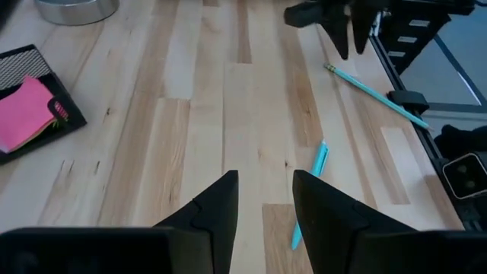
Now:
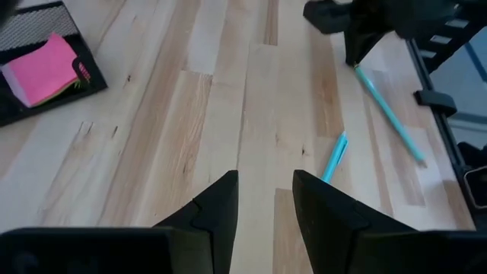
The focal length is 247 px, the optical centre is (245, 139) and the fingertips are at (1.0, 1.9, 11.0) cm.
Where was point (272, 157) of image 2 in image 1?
[256, 173]
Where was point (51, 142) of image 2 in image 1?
[32, 186]
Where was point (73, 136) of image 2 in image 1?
[55, 177]
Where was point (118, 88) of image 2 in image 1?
[97, 123]
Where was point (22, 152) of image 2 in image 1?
[2, 200]
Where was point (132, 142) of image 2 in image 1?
[116, 175]
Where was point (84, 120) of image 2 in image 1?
[64, 159]
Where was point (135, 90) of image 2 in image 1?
[115, 123]
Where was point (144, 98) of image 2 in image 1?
[124, 130]
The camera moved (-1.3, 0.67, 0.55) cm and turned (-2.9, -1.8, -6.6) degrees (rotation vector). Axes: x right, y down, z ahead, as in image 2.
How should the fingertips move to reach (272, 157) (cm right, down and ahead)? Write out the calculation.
Match in image 1: (256, 173)
Lens distortion: small
Without the rotation = (256, 173) rotated by (2.9, 1.8, 6.6) degrees = (260, 162)
Disparity in x = 260 - 272 = -12 px
Pixels from centre = 260 - 245 = 15 px
Depth = (focal length · move right - pixels from centre · move ahead) / disparity = (247 · (-1.3) - 15 · 0.55) / (-12) = (-321.1 - 8.25) / (-12) = -329.35 / (-12) = 27.4 cm
Right of the camera = (x - centre x) · depth / focal length = (272 - 245) · 27.4 / 247 = 3.0 cm
Down from the camera = (y - centre y) · depth / focal length = (157 - 139) · 27.4 / 247 = 2.0 cm
From the fingertips = (right, down, depth) - fingertips = (3.0, 2.0, 27.4) - (1.0, 1.9, 11.0) = (2.0, 0.1, 16.4) cm
Between the fingers? no
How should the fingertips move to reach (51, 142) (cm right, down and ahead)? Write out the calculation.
Match in image 1: (32, 186)
Lens distortion: small
Without the rotation = (32, 186) rotated by (2.9, 1.8, 6.6) degrees = (43, 149)
Disparity in x = 43 - 51 = -8 px, too small to triangulate
Estimated depth ≈ 25.3 cm
Right of the camera ≈ -20.1 cm
Down from the camera ≈ 0.3 cm
From the fingertips = (right, down, depth) - fingertips = (-20.1, 0.3, 25.3) - (1.0, 1.9, 11.0) = (-21.1, -1.6, 14.3) cm
Between the fingers? no
